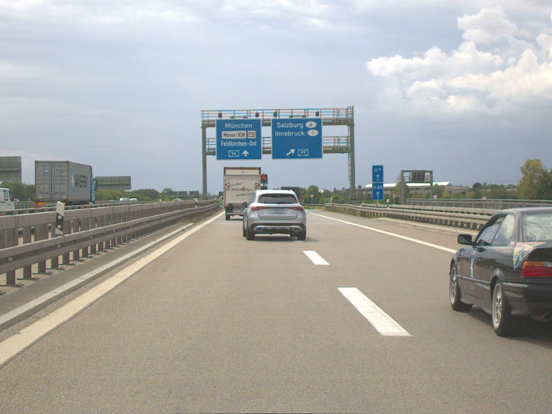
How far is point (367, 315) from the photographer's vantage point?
46.9 feet

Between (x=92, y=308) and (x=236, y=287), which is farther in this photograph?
(x=236, y=287)

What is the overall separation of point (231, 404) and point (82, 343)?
338 cm

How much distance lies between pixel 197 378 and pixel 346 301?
22.3 feet

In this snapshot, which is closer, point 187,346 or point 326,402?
point 326,402

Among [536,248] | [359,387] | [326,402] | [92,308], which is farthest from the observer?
[92,308]

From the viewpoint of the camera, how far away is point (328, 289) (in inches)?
700

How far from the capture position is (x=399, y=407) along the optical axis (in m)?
8.30

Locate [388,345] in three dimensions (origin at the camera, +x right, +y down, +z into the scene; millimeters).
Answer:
(1094, 1335, 11483)

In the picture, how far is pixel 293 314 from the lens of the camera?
46.5 ft

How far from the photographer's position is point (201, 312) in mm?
14516

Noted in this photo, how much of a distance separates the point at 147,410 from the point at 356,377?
7.02 ft

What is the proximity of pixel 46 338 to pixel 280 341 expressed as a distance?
2342 millimetres

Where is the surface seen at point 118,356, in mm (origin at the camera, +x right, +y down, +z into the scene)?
(-1420, 1341, 10642)

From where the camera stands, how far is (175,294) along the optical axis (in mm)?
16806

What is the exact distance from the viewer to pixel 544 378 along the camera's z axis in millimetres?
9656

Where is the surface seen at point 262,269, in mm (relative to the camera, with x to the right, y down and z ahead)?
(-263, 1165, 22001)

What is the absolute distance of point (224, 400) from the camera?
8.50 meters

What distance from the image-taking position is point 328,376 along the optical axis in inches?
377

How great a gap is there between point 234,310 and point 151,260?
10528 millimetres

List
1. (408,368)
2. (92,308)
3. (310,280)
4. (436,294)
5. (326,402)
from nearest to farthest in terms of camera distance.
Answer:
(326,402) → (408,368) → (92,308) → (436,294) → (310,280)

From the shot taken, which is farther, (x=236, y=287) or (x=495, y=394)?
(x=236, y=287)

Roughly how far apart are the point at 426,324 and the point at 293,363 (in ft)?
11.5
